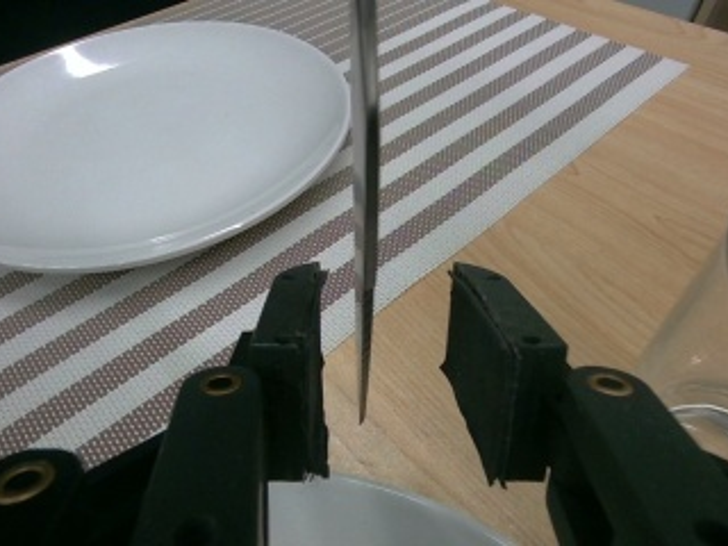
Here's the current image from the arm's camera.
<question>Which is closest to the camera between pixel (610,237) and pixel (396,494)?
1: pixel (396,494)
2: pixel (610,237)</question>
<answer>1</answer>
<question>Guess how far pixel (178,155) is from the lens.
1: 49.7 centimetres
2: 23.5 centimetres</question>
<answer>2</answer>
<question>Please report the distance between the lens and the white plate @ (135,137).
1: 2.9 centimetres
2: 12.1 centimetres
3: 6.0 centimetres
4: 24.6 centimetres</question>
<answer>4</answer>
<question>Which would the camera see as farther away: pixel (428,176) or pixel (558,294)?
1: pixel (428,176)
2: pixel (558,294)</question>
<answer>1</answer>
